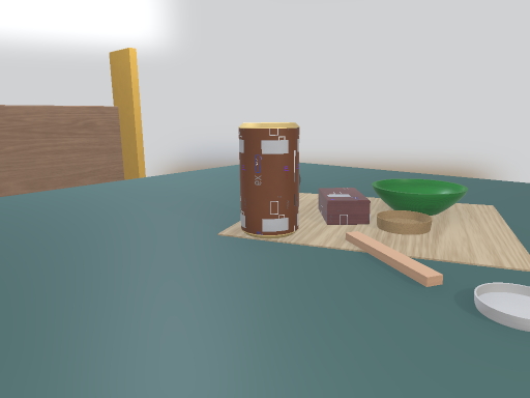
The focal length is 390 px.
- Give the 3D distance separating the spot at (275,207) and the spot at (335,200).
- Approximately 91 millimetres.
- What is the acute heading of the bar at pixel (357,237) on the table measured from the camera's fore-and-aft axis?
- Approximately 18°.
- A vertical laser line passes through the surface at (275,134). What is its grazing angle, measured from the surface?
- Approximately 0°.
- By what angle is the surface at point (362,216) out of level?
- Approximately 90°.
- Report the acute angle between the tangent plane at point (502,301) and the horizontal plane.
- Approximately 0°.
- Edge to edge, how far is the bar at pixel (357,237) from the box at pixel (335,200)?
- Approximately 52 millimetres.
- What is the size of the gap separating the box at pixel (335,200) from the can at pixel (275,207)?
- Approximately 39 millimetres.
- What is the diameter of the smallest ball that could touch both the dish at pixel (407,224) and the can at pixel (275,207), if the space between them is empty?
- Approximately 93 millimetres.
